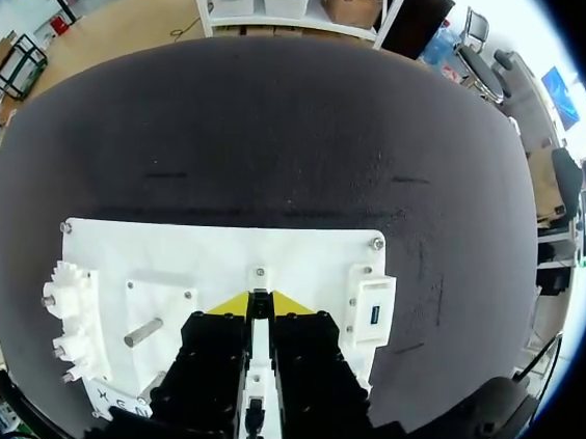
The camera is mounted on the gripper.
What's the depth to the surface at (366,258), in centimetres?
15.8 centimetres
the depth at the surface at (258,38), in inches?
7.3 inches
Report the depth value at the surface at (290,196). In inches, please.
6.5 inches
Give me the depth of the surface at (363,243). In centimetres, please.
16.0 centimetres
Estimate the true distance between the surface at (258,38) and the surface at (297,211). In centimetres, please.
20.4 centimetres
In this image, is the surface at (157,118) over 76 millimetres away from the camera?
yes
